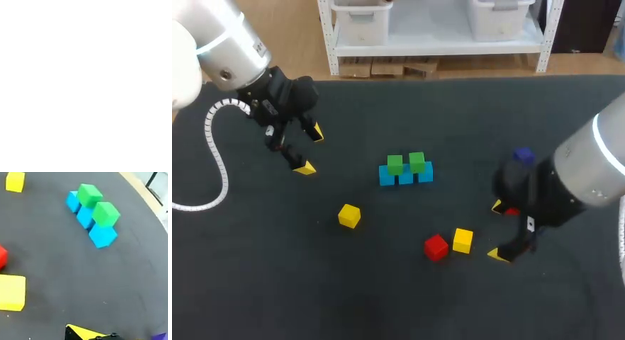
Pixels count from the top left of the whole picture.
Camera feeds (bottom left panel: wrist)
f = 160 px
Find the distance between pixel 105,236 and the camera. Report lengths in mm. 248 mm.
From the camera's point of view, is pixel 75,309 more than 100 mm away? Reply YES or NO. YES.
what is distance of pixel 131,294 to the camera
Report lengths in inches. 9.8 in.
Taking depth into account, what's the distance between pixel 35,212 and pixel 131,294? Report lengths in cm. 20.4 cm.
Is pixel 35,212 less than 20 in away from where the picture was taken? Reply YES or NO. YES.
